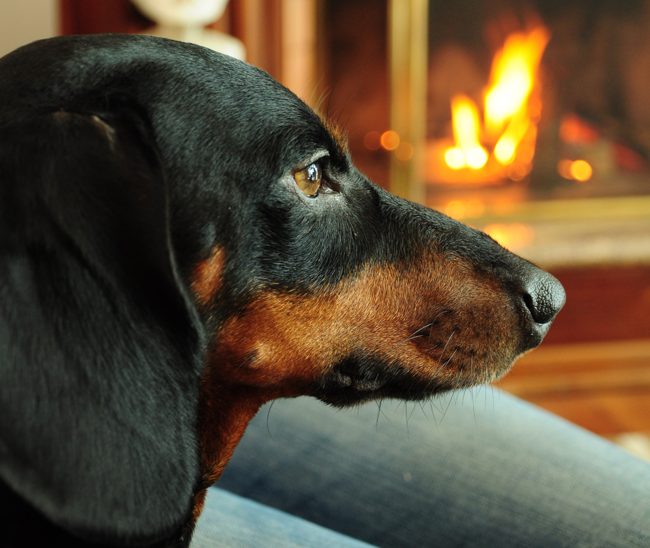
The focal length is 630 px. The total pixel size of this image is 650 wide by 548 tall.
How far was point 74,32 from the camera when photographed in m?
2.06

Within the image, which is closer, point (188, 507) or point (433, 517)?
point (188, 507)

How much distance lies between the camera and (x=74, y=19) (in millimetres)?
2051

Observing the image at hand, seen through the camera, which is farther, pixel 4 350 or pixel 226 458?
pixel 226 458

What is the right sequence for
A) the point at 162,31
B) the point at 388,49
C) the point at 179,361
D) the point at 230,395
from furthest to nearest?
the point at 388,49
the point at 162,31
the point at 230,395
the point at 179,361

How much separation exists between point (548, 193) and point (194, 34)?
1.63 meters

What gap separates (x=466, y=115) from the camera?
8.70 ft

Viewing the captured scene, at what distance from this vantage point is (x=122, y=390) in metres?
0.61

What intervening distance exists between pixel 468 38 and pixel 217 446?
2213 mm

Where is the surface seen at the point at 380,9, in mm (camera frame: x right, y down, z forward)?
(212, -1004, 2395)

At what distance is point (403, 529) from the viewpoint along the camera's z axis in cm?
102

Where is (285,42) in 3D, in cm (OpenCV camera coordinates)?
(-13, -79, 216)

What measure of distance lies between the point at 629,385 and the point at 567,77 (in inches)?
51.9

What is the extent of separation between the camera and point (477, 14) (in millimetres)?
2535

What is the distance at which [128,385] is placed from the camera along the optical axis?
619mm

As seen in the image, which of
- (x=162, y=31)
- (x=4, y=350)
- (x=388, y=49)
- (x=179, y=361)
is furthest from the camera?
(x=388, y=49)

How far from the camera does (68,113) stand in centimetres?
61

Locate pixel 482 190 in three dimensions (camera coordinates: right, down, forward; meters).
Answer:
(0.68, -0.36, 2.71)

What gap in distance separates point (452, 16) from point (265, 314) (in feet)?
6.96

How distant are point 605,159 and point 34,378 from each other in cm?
270

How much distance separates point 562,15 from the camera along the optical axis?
2.59 metres

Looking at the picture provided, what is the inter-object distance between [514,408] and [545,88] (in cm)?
189

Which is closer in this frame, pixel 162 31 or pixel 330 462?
pixel 330 462
